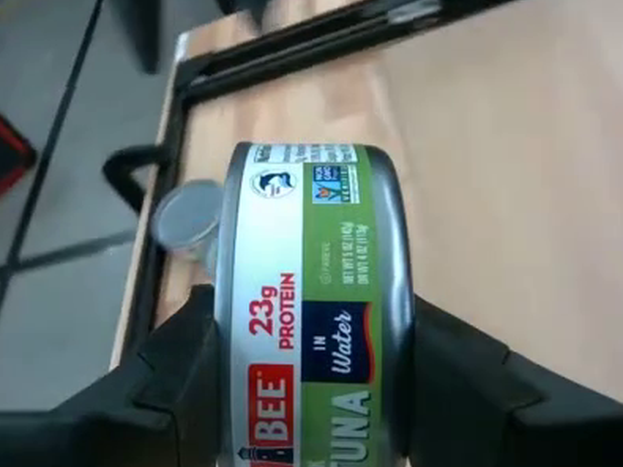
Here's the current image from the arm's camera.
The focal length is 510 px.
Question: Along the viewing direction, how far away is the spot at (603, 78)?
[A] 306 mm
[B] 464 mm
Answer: [A] 306 mm

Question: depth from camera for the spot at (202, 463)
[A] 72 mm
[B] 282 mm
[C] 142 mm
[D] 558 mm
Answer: [A] 72 mm

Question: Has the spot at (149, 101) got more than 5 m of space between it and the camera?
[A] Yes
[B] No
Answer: [B] No

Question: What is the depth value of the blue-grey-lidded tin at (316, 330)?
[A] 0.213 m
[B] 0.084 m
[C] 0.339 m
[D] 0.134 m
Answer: [B] 0.084 m

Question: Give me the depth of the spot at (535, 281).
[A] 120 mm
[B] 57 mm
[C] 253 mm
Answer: [C] 253 mm

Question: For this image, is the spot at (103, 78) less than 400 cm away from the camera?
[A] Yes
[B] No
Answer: [A] Yes

